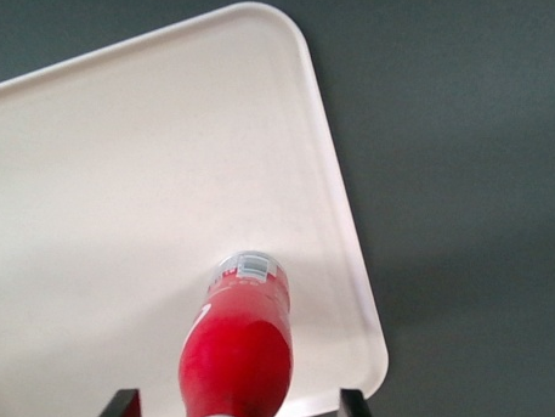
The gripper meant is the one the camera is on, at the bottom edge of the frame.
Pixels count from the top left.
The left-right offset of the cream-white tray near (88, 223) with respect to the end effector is 10.3 centimetres left.
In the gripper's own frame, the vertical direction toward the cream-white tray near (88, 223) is up.
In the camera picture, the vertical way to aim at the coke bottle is up.
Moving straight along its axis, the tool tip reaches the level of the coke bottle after 1.7 centimetres.
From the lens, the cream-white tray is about 29.8 centimetres away.
